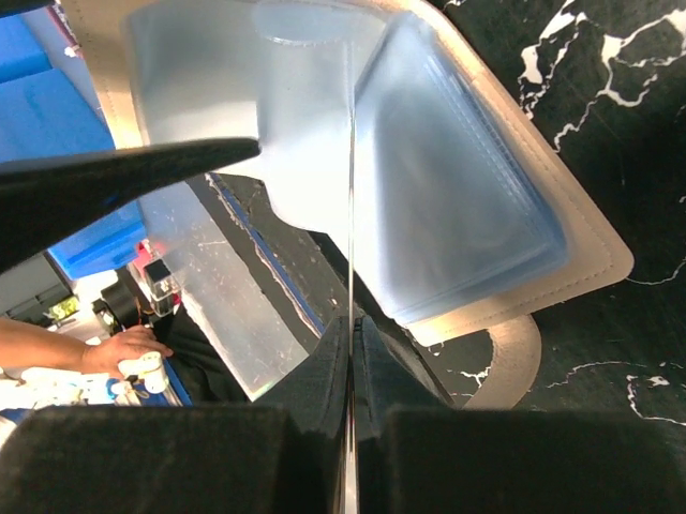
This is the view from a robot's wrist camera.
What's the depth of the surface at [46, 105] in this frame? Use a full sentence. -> Seen from the camera, the surface at [46, 105] lies at a depth of 49.2 centimeters.
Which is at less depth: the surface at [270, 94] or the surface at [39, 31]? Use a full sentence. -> Depth-wise, of the surface at [270, 94] and the surface at [39, 31], the nearer is the surface at [270, 94].
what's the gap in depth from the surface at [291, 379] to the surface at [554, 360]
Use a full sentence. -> The depth gap between the surface at [291, 379] and the farther surface at [554, 360] is 5.1 centimeters.
